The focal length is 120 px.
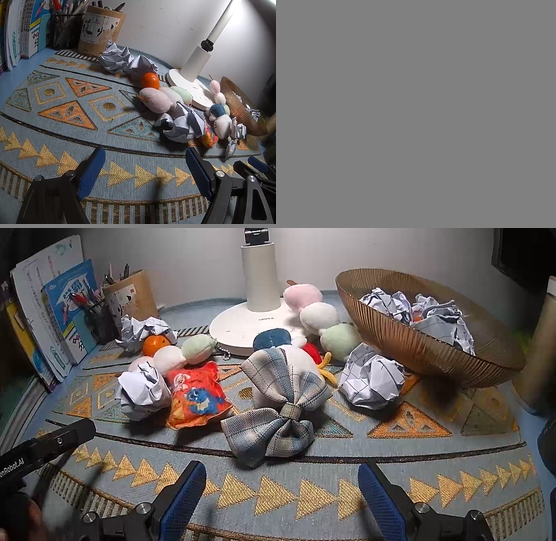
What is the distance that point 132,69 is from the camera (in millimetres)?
224

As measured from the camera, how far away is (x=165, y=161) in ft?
0.473

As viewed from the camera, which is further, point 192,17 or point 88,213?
point 192,17

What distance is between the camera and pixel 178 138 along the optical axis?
0.151 meters

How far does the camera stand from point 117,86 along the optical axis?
0.696ft

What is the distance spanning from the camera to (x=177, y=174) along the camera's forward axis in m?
0.135

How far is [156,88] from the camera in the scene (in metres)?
0.206

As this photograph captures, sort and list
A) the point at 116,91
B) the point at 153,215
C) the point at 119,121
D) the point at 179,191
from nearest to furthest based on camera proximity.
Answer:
the point at 153,215 < the point at 179,191 < the point at 119,121 < the point at 116,91

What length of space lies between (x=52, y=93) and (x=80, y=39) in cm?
16.6

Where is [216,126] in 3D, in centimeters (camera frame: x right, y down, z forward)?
(16.0, 2.8, 21.6)

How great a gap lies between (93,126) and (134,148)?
57 mm

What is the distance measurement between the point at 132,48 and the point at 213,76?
309mm

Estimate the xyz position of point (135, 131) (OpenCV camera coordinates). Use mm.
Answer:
(-3, 26, 161)

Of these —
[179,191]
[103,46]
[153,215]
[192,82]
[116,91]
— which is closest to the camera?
[153,215]

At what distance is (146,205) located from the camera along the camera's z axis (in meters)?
0.099

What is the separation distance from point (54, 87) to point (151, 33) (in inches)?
11.18

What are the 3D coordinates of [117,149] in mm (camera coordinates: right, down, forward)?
(-24, 42, 135)

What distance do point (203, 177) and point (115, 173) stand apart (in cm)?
8.5

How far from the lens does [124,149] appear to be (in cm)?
13.7

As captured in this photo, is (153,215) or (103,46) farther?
(103,46)

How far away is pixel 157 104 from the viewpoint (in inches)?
6.85

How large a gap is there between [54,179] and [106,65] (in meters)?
0.203

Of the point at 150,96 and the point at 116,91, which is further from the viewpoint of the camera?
the point at 116,91
